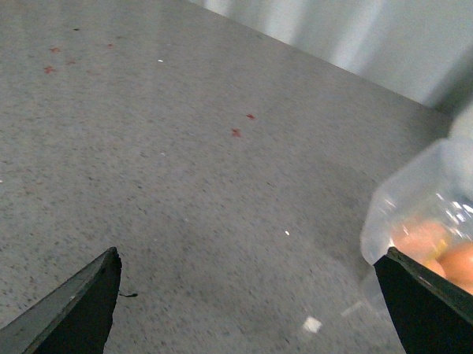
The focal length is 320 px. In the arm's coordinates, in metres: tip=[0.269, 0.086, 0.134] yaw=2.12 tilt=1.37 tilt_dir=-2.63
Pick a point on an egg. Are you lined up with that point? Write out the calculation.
Egg: at (418, 239)
Where the gripper would land if lowered straight down: below the picture
Gap right in the picture ≈ 0.183 m
Gap up in the picture ≈ 0.113 m
Picture right, in the arm's axes = (cos(yaw), sin(yaw)) = (cos(2.12), sin(2.12)) = (-0.522, 0.853)
Picture up, in the arm's axes = (-sin(yaw), cos(yaw)) = (-0.853, -0.522)
Move = gap right * picture right + gap up * picture up = 0.183 * (-0.522, 0.853) + 0.113 * (-0.853, -0.522) = (-0.192, 0.097) m
New position = tip + move = (0.269, 0.086) + (-0.192, 0.097) = (0.077, 0.183) m
Distance to move = sqrt((-0.192)^2 + 0.097^2) = 0.215 m
Lined up (within 0.02 m)? 0.215 >= 0.02, so no
